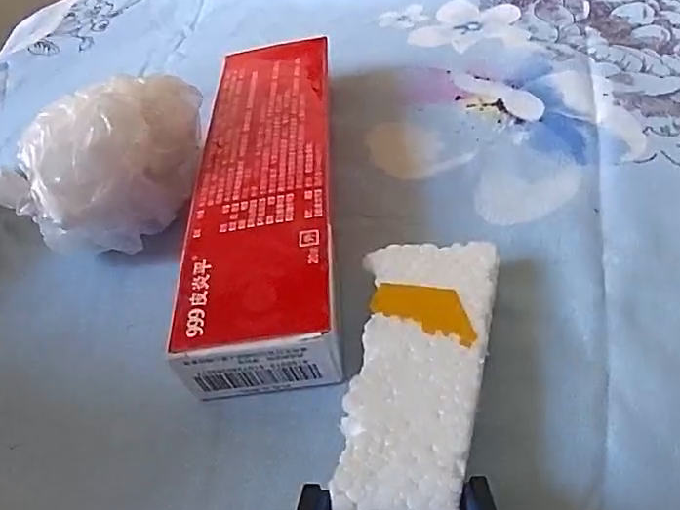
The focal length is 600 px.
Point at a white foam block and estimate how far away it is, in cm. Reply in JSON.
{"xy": [409, 403], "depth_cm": 12.6}
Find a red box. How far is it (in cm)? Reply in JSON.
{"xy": [257, 271], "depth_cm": 14.4}
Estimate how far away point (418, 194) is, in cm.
18.5
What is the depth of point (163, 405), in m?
0.15
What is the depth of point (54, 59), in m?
0.28
